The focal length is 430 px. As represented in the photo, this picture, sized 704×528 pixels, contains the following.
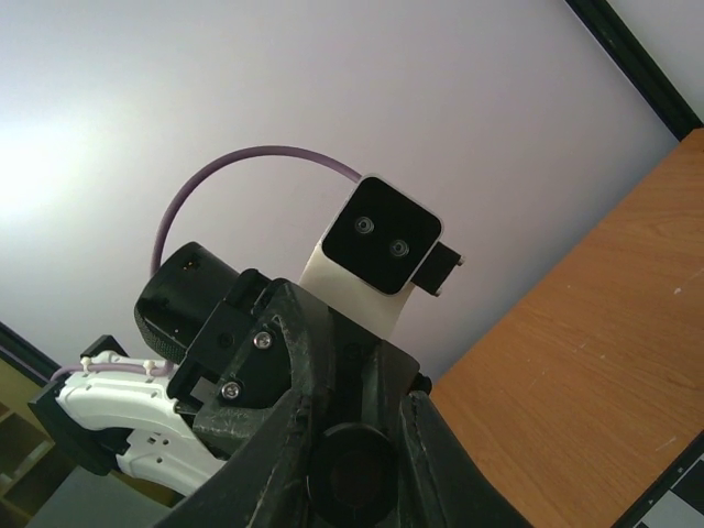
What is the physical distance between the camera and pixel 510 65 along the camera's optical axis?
0.687 metres

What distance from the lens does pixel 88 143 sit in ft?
2.095

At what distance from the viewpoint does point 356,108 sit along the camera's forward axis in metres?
0.675

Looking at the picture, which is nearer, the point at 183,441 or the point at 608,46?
the point at 183,441

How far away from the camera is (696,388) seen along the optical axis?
378mm

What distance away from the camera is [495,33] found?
67.7 centimetres

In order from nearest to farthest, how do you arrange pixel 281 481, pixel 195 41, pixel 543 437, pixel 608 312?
pixel 281 481 < pixel 543 437 < pixel 608 312 < pixel 195 41

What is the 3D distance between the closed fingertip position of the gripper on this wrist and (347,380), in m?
0.076

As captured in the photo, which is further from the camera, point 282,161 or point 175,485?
point 282,161

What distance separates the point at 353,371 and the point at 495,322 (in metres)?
0.639

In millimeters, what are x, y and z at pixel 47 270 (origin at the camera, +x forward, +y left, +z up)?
(670, 478, -13)

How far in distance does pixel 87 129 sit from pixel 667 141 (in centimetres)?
94.1

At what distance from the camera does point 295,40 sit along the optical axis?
2.121 ft

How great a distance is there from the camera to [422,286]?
194 millimetres

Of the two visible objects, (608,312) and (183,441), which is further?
(608,312)

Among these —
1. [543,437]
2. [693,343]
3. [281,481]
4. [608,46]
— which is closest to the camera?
[281,481]

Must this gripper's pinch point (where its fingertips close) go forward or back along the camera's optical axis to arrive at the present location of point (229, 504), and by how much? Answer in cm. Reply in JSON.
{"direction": "back", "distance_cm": 4.5}

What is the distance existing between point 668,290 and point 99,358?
0.611 m

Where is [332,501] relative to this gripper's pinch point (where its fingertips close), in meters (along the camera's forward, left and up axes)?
(-0.019, 0.005, -0.010)

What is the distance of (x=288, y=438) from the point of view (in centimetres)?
6.8

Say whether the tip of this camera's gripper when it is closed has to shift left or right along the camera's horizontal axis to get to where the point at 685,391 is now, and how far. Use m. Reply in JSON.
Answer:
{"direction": "right", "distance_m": 0.300}

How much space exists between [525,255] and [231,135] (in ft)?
1.719

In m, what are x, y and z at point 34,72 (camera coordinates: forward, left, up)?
(0.614, 0.457, 0.274)

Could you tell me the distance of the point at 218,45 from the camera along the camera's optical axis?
63.5 cm

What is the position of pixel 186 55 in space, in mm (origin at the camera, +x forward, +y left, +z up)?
(632, 245, 306)

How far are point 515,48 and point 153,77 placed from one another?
0.562 meters

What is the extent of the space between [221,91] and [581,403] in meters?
0.632
